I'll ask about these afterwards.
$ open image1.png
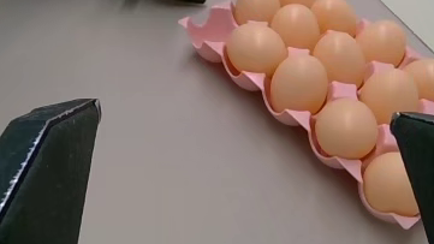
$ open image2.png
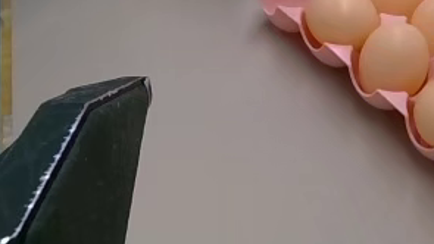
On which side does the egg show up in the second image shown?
Right
